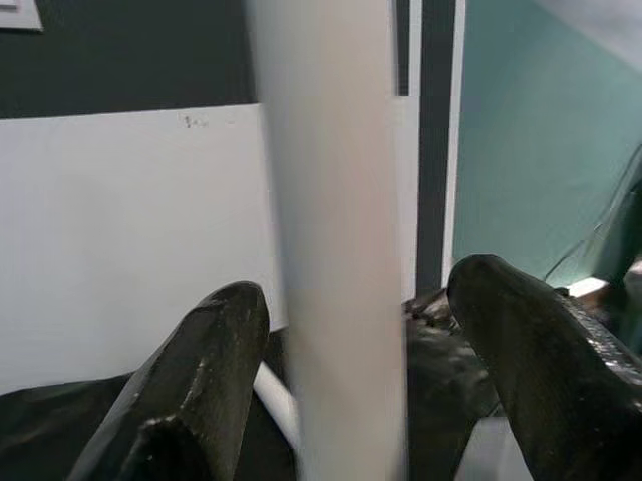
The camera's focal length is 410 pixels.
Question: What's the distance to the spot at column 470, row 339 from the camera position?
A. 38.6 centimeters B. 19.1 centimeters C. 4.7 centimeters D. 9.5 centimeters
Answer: D

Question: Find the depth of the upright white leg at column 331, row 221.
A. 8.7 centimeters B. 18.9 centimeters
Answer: A

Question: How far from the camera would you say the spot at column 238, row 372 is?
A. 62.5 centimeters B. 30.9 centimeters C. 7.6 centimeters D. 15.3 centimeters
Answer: C

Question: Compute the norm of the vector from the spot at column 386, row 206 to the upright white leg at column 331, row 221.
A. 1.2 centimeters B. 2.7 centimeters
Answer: A

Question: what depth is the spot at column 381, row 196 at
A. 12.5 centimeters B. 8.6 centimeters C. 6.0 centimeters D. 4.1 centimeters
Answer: B

